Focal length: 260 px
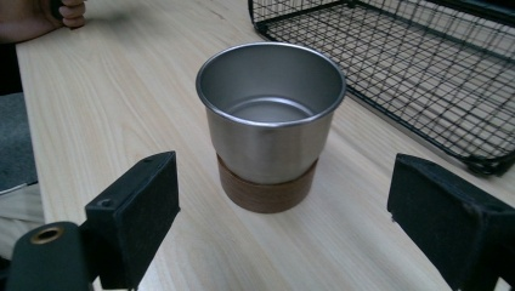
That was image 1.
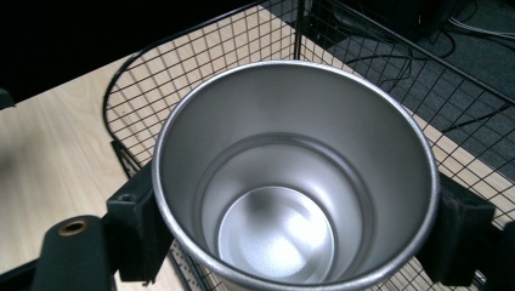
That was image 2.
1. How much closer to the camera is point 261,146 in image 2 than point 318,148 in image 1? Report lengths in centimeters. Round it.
3cm
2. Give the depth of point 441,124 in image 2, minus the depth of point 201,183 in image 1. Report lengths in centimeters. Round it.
87cm
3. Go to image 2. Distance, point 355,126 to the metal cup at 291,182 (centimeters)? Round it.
4cm
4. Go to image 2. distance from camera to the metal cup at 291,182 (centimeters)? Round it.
12cm
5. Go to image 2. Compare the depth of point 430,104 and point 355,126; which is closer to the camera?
point 355,126
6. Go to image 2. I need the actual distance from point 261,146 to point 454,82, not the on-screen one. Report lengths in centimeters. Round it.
148cm
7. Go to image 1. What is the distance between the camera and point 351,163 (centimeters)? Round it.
21cm
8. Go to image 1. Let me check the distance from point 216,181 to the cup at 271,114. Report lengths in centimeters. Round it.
6cm
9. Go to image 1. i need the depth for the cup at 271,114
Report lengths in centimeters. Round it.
19cm
